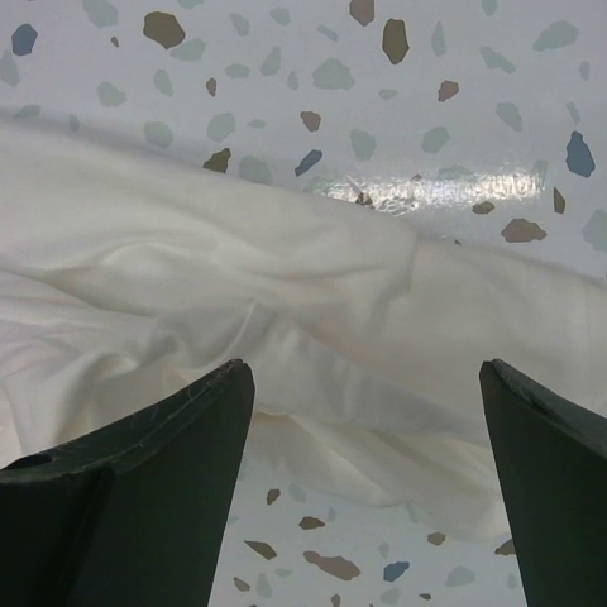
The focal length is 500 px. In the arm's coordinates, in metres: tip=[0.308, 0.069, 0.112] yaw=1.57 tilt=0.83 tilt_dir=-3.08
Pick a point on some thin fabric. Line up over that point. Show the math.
Thin fabric: pixel (119, 268)
Spot straight below the gripper: (379, 337)
Gap right in the image: about -0.130 m
Gap up in the image: about 0.034 m
Image right, in the arm's axes = (cos(yaw), sin(yaw)) = (cos(1.57), sin(1.57)) = (0.001, 1.000)
Image up, in the arm's axes = (-sin(yaw), cos(yaw)) = (-1.000, 0.001)
Move = gap right * image right + gap up * image up = -0.130 * (0.001, 1.000) + 0.034 * (-1.000, 0.001) = (-0.034, -0.130) m
Goal = tip + move = (0.308, 0.069) + (-0.034, -0.130) = (0.274, -0.061) m
Distance to move = sqrt((-0.034)^2 + (-0.130)^2) = 0.134 m
Lined up before the move (within 0.02 m)? 0.134 >= 0.02, so no
